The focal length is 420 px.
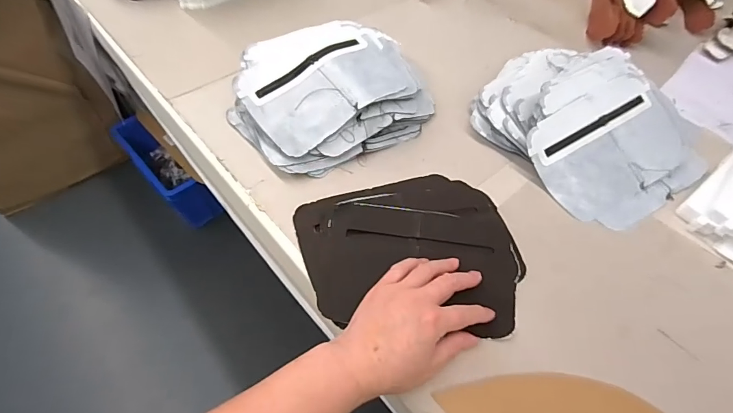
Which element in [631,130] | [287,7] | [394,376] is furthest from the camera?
[287,7]

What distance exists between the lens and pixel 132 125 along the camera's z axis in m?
1.375

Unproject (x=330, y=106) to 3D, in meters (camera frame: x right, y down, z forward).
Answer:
(-0.044, -0.122, 0.509)

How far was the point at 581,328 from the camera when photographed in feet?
1.348

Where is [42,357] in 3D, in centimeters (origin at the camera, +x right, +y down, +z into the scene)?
(-96.5, 44.9, 124.2)

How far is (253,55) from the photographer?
21.21 inches

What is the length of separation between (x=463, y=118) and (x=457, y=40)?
7.89 inches

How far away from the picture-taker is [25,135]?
1251 mm

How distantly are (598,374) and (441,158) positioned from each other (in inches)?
11.32

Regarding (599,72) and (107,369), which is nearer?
(599,72)

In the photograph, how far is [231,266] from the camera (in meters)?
1.292

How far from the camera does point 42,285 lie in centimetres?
125.2

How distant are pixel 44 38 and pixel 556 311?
4.549 feet

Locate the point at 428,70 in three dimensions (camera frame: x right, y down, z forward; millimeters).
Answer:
(96, -210, 643)

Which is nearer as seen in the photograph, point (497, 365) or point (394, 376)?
point (394, 376)

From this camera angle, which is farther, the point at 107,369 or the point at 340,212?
the point at 107,369

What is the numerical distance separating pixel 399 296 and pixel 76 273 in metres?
1.326

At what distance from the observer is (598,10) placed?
70.4cm

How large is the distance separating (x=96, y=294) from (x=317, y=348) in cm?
130.7

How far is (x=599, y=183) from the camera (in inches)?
19.64

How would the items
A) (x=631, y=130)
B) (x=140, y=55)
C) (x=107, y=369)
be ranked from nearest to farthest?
(x=631, y=130), (x=140, y=55), (x=107, y=369)

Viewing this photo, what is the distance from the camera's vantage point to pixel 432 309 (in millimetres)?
357

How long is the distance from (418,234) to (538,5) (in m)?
0.548
